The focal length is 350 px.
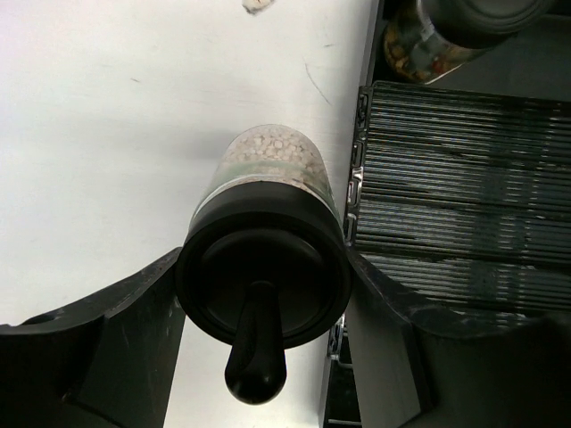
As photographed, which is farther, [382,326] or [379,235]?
[379,235]

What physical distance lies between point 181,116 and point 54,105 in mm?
112

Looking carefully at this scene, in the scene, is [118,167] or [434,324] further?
[118,167]

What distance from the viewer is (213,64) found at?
29.0 cm

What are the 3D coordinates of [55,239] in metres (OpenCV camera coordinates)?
(-0.205, 0.020, 0.319)

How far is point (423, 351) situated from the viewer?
62 millimetres

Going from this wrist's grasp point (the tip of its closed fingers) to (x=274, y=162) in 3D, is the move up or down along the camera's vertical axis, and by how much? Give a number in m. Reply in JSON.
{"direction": "up", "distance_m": 0.038}

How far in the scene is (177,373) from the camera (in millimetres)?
332

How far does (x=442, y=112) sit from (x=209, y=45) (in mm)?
200

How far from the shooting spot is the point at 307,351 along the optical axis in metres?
0.323

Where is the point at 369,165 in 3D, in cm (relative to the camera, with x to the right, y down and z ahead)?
(7.6, -4.3, 29.1)

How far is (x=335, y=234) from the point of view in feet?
0.386

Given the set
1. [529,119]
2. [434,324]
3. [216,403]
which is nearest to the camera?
[434,324]

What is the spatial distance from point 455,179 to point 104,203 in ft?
0.999

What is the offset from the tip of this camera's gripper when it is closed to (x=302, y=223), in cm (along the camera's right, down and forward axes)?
(1.3, -1.5, -3.9)

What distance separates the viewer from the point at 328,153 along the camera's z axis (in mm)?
297

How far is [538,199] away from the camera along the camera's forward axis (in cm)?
28.9

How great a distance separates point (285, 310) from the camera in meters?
0.122

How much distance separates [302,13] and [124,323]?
0.280 meters

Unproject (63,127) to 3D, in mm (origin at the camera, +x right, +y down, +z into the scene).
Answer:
(-188, -78, 304)

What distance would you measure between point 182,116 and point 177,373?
0.237m

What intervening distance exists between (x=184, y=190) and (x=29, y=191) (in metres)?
0.143

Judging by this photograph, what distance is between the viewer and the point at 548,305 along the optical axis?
0.293 m

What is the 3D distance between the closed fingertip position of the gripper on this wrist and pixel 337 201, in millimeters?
166

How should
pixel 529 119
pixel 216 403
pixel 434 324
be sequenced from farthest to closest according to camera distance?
pixel 216 403, pixel 529 119, pixel 434 324

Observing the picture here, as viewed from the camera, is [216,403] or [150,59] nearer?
[150,59]

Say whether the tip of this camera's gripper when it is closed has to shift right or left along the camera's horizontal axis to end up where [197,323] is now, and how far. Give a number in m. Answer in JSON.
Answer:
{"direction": "left", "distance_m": 0.024}
